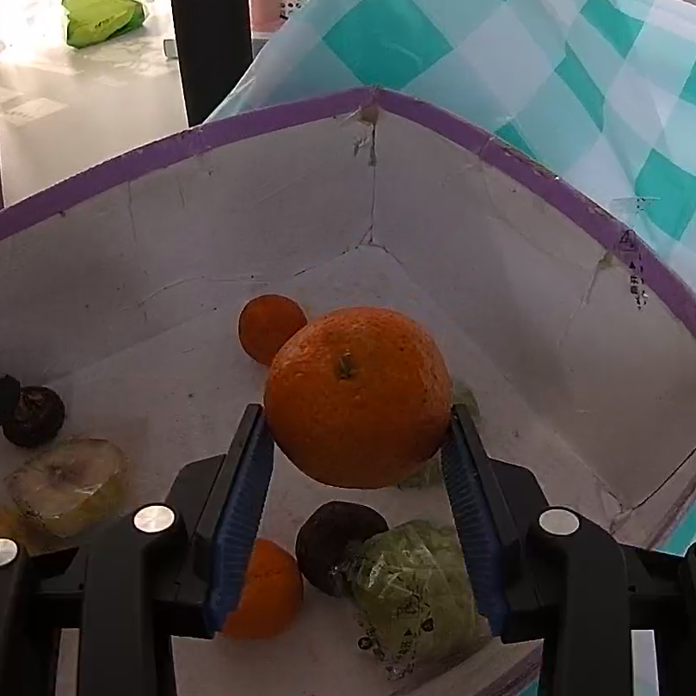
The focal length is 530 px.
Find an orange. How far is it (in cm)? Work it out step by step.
Location: (360, 389)
Edges: (265, 398), (451, 398)
Size in pixels = 451 - 265 = 186 px
True size ~ 4.0 cm
Distance from the camera = focal length * true size / size in pixels = 530 * 4.0 / 186 = 11.4 cm
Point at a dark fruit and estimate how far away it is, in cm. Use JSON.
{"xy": [341, 525], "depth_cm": 20.7}
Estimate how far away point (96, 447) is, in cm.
23.2
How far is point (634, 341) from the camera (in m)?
0.204
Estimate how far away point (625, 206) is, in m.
0.356
